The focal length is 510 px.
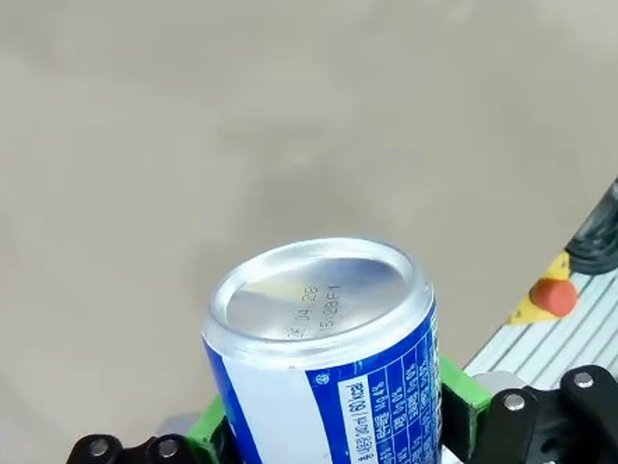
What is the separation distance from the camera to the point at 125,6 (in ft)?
1.203

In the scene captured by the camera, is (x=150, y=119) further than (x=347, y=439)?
Yes

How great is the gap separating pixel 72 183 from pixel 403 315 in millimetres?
350

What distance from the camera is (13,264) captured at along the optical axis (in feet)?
1.207

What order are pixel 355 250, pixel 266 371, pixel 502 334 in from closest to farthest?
pixel 266 371, pixel 355 250, pixel 502 334

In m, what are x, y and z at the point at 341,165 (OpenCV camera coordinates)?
(0.026, -0.052, 0.398)

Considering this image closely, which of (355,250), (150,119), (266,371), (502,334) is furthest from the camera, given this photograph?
(502,334)

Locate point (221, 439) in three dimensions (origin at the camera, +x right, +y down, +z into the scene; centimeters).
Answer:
(-2.0, 4.9, 11.0)

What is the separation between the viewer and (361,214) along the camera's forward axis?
0.403 metres

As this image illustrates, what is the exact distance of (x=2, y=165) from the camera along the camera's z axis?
362 millimetres

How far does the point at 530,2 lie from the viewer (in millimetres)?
413

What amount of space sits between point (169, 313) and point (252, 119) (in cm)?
16.6

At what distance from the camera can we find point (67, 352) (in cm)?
37.8

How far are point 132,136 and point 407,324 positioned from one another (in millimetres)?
336

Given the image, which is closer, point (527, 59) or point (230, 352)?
point (230, 352)

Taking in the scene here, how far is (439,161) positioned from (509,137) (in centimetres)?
7.2

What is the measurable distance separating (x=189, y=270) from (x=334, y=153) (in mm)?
147

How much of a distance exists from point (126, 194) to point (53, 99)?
0.331 feet

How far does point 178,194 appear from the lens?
1.256 ft

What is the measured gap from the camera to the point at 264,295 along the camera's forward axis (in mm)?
107

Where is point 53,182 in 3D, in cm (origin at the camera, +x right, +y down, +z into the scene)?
(-20.4, -3.7, 36.9)

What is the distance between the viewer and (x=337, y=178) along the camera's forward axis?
0.399 meters

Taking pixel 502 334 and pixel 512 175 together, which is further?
pixel 502 334
